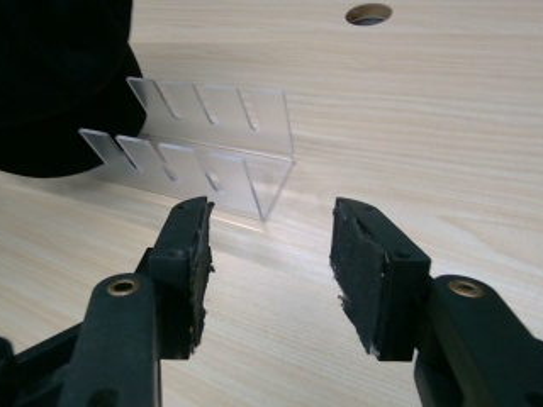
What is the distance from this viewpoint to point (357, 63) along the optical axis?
1.226 feet

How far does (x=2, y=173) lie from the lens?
364mm

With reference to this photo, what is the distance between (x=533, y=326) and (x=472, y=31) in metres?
0.29

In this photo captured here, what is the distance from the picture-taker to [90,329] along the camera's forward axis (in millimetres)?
56

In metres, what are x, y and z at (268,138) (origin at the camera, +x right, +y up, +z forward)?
(-0.003, 0.054, 0.306)

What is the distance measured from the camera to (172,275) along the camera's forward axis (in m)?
0.07

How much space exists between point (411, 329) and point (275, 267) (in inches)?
7.04

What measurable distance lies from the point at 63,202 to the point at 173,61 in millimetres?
217

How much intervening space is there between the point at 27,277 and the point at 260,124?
0.741ft

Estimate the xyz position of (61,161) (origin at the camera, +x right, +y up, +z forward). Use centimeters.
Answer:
(-17.0, 3.4, 28.5)

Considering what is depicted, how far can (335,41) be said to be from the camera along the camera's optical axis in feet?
1.32

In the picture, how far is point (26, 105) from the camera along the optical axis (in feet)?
0.72

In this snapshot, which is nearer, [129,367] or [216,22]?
[129,367]

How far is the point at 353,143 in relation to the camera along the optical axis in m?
0.31

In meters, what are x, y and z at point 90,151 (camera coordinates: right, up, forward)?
(-0.150, 0.043, 0.294)

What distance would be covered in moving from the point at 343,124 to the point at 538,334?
198mm

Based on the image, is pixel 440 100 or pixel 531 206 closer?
pixel 531 206

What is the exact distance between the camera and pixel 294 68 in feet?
1.27

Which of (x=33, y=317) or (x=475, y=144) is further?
(x=475, y=144)

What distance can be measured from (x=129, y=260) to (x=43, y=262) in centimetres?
8.0

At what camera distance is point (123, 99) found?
12.06 inches

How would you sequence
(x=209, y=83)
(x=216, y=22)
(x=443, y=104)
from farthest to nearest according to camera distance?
(x=216, y=22), (x=209, y=83), (x=443, y=104)

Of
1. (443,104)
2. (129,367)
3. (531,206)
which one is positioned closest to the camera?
(129,367)
